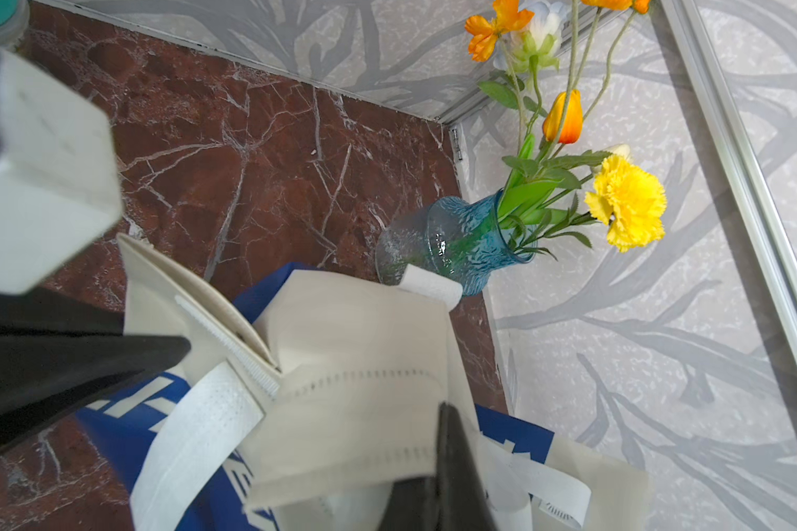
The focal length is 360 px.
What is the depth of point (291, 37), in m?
0.478
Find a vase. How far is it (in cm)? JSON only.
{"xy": [447, 238], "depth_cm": 42.3}
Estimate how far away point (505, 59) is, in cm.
41.4
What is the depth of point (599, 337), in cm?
53.2
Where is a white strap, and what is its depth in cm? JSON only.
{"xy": [215, 414], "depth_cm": 13.6}
